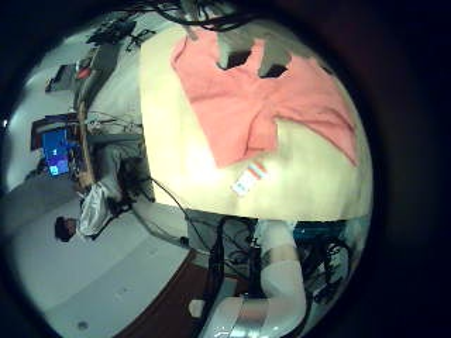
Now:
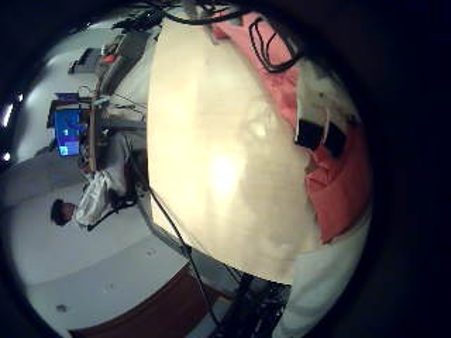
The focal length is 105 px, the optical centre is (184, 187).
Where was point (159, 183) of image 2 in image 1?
[158, 173]
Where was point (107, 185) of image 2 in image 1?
[105, 193]
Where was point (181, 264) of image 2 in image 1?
[182, 255]
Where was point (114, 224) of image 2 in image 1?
[114, 232]
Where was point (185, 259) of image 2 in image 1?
[185, 250]
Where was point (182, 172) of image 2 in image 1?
[170, 164]
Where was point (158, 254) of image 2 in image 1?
[160, 251]
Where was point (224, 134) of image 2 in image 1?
[186, 144]
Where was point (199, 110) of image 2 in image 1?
[173, 134]
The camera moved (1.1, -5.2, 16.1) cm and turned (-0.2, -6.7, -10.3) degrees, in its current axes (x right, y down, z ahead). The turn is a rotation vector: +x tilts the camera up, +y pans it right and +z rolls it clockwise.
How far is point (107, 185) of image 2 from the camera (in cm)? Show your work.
Same point in image 1: (105, 193)
Lens distortion: too large to triangulate
Depth by eye ≈ 80.0 cm
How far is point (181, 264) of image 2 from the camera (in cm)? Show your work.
Same point in image 1: (182, 255)
Lens distortion: too large to triangulate
Depth by eye ≈ 125.3 cm
